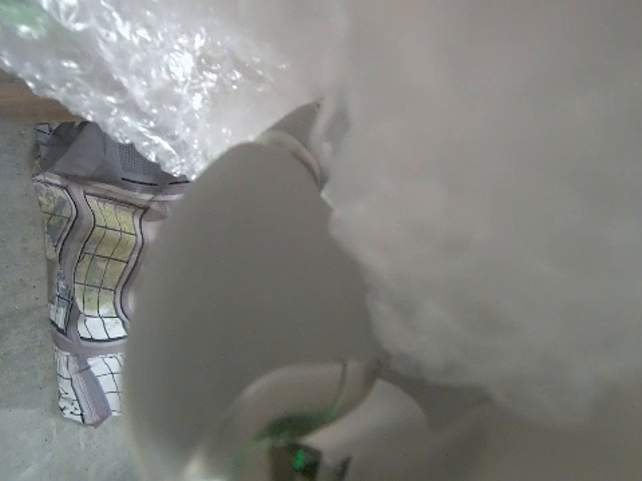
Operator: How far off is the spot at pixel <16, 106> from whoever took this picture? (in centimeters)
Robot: ~72.4 cm
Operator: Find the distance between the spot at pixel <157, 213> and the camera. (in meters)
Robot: ~0.801 m
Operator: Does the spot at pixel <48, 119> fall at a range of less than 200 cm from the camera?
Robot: yes
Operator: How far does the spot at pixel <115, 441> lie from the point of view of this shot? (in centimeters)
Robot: ~124.8 cm
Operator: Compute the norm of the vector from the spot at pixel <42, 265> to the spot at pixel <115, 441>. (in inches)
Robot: ~29.4 in
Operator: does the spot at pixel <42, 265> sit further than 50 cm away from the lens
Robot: yes
